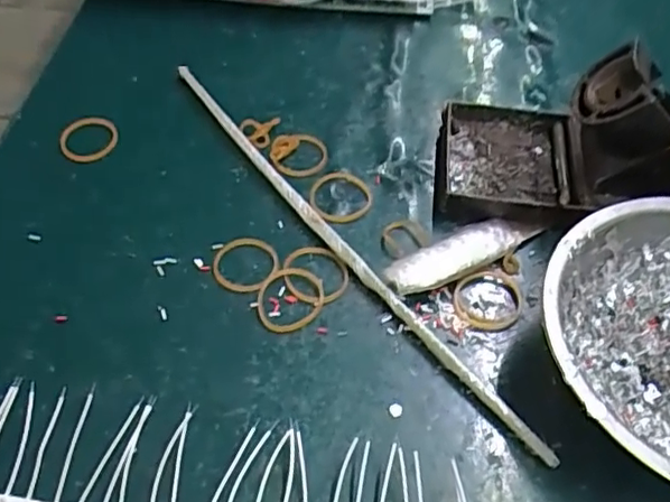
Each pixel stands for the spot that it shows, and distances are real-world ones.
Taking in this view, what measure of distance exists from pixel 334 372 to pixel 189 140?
14.9 centimetres

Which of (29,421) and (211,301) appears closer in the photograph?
(29,421)

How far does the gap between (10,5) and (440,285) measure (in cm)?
178.2

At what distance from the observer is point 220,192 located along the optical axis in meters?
0.319

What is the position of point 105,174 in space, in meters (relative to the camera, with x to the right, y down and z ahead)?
(-0.118, -0.039, 0.336)

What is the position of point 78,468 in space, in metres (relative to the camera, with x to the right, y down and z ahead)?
(-0.094, 0.080, 0.240)

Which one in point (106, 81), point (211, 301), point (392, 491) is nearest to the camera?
point (392, 491)

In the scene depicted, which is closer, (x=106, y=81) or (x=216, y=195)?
(x=216, y=195)

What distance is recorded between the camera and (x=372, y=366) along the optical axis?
0.268 m

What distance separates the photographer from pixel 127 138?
13.62 inches

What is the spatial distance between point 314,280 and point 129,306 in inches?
3.20

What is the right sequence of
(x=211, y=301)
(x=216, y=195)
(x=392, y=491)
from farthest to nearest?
(x=216, y=195) > (x=211, y=301) > (x=392, y=491)

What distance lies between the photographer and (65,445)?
24.3 centimetres

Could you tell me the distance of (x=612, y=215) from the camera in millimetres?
268

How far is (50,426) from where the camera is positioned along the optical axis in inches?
9.79

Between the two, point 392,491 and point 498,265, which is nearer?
point 392,491

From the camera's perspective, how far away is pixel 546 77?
0.372 meters

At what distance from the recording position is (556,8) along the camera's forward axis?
416 mm

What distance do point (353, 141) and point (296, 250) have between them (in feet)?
0.241

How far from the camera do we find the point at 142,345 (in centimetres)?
27.2

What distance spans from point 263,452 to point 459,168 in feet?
0.541

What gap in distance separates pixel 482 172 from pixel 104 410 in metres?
0.201

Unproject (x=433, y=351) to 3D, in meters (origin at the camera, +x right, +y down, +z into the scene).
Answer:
(0.040, 0.041, 0.269)
